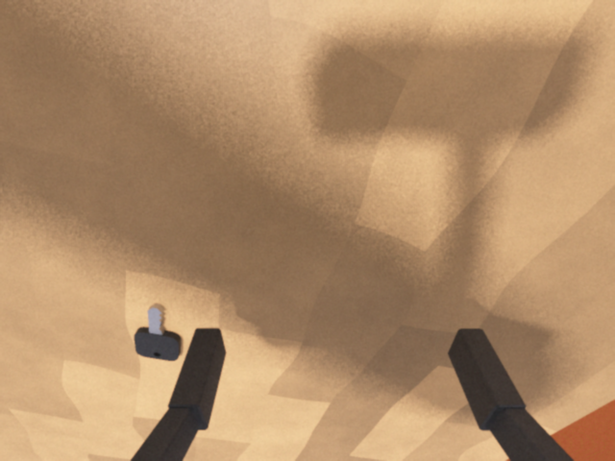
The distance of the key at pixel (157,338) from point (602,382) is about 25.4 cm.
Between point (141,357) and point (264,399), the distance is 8.1 cm.
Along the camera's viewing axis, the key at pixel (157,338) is 16.0 cm out.
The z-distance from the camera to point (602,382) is 18.0 cm.
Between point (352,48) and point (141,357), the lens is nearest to point (352,48).
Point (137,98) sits 9.5 cm from the camera.
